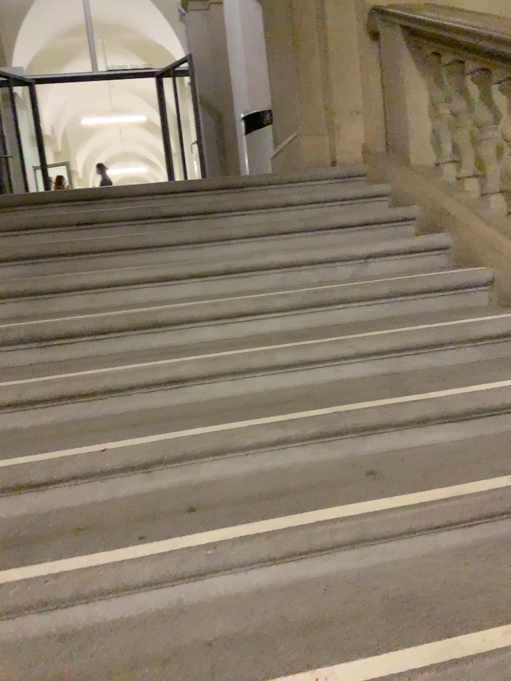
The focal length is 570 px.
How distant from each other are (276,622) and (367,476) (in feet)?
1.61

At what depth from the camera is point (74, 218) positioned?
2996 mm

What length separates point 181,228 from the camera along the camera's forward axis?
2.81m

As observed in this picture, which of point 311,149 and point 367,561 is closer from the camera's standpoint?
point 367,561

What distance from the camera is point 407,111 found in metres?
3.13

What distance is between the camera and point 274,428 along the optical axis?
164 cm

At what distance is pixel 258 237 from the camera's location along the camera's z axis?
2.74 m

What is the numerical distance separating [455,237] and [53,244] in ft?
6.21

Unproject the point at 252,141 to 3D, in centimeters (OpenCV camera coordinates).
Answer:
(-1, -163, 482)

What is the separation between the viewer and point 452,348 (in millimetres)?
2039

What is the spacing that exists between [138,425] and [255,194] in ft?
6.20

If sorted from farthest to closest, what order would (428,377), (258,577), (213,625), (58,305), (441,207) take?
(441,207) → (58,305) → (428,377) → (258,577) → (213,625)

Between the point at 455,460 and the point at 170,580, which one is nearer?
the point at 170,580

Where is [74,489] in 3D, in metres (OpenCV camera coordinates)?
(-0.49, 0.42, 1.53)

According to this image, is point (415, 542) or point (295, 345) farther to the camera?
point (295, 345)

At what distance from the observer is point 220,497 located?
1.51 metres

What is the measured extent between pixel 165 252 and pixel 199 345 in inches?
27.3

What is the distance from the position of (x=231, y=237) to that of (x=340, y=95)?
1.42m

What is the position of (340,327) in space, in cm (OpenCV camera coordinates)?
(33, -2, 214)

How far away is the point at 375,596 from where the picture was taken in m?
1.27

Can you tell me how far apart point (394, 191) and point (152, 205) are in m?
1.34

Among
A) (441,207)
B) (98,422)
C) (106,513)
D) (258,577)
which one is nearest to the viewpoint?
(258,577)

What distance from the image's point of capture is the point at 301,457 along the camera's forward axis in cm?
166
